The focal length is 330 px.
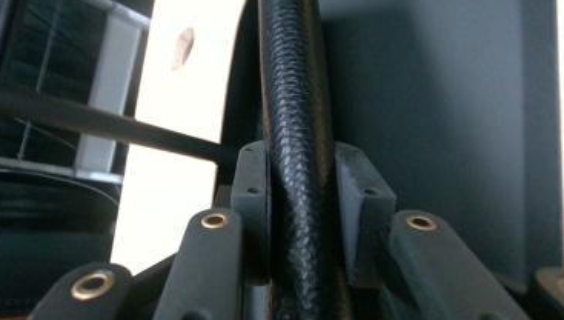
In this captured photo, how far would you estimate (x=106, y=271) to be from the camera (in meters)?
0.06

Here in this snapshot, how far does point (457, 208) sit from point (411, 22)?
0.09 metres

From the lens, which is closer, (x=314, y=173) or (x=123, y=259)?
(x=314, y=173)

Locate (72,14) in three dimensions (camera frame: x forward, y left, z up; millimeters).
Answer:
(1211, 803, 558)

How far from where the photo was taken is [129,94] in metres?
1.36

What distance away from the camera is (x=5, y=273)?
114.0cm

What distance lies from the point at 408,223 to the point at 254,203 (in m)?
0.03

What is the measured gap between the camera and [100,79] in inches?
51.79

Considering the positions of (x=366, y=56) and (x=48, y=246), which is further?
(x=48, y=246)

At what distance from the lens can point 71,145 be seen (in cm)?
133.4

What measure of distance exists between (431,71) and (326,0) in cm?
8.4

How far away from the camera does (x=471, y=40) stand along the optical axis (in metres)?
0.14

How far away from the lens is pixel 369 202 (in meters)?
0.07

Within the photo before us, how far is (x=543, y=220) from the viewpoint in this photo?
0.12m

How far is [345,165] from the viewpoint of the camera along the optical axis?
90 millimetres

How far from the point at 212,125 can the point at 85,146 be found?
1.24 m

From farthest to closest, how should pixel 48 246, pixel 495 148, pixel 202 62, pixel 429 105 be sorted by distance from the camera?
pixel 48 246 → pixel 202 62 → pixel 429 105 → pixel 495 148

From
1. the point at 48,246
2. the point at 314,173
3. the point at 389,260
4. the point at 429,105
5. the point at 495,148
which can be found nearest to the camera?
the point at 389,260

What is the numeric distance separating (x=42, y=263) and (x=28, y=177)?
0.34m

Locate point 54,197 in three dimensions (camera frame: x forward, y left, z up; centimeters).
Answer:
(131.5, 93.6, -15.5)

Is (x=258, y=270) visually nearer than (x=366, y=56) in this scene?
Yes

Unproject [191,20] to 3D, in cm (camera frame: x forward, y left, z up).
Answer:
(32.0, 9.0, 13.8)

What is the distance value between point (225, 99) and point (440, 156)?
0.12 m
